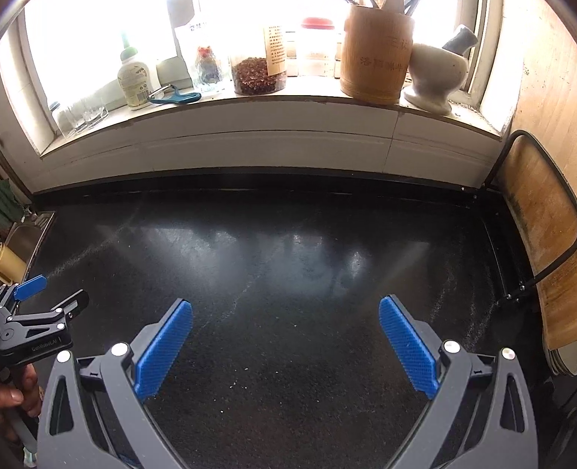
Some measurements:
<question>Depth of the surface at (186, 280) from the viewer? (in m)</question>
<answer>roughly 0.319 m</answer>
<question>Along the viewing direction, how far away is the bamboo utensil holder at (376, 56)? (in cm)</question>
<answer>roughly 20.4 cm</answer>
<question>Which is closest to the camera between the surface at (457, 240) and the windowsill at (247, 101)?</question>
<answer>the windowsill at (247, 101)</answer>
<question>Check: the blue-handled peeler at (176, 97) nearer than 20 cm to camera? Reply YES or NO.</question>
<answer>NO</answer>
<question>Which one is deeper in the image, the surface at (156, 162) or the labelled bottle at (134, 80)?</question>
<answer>the surface at (156, 162)</answer>
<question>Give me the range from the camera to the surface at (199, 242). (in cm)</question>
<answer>roughly 35.7 cm</answer>
